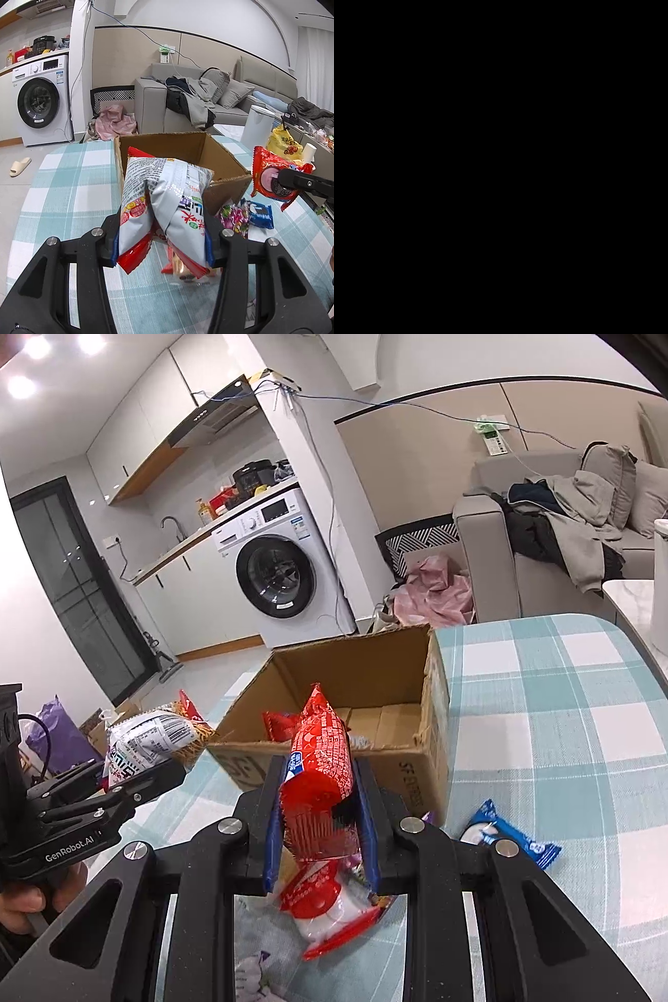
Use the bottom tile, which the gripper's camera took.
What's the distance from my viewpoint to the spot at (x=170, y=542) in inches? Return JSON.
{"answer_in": 107.7}
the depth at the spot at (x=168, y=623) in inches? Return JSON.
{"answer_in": 109.3}
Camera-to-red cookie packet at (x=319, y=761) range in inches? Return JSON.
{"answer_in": 3.9}
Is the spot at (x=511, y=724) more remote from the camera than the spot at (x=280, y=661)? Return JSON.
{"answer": false}
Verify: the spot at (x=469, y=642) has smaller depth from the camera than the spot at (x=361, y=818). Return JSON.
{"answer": false}
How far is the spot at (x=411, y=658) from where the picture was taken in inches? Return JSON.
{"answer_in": 14.6}
